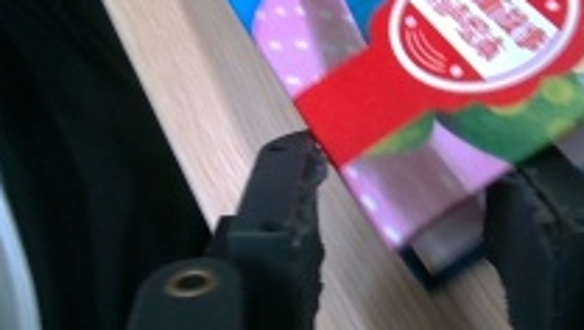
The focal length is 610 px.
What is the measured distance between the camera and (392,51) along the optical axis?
3.62 inches

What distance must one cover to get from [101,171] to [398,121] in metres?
0.185

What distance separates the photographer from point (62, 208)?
24.3 cm

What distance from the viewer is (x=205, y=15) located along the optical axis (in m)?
0.161

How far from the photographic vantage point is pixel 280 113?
14.3cm

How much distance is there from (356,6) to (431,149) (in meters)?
0.028

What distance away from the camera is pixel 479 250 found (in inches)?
4.45

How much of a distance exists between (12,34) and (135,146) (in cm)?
8.6

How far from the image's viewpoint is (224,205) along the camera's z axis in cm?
13.9

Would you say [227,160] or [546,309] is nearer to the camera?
[546,309]

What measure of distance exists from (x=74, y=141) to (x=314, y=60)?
0.602 ft

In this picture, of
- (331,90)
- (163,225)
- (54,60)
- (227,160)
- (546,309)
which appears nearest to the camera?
(546,309)

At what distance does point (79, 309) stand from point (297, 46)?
0.555 ft

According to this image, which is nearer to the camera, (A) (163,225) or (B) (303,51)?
(B) (303,51)

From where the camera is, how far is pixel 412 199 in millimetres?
84

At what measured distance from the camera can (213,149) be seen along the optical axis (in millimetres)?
145

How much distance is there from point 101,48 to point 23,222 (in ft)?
0.264

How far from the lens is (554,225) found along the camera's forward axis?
0.231ft

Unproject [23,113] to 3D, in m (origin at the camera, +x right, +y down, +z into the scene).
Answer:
(-0.109, -0.022, 0.259)

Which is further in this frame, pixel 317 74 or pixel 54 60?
pixel 54 60

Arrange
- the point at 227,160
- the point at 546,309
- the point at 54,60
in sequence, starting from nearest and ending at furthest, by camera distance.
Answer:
1. the point at 546,309
2. the point at 227,160
3. the point at 54,60

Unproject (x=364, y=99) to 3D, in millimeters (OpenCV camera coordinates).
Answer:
(11, -10, 91)

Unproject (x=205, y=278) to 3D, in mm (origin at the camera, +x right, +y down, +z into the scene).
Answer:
(-10, 13, 71)
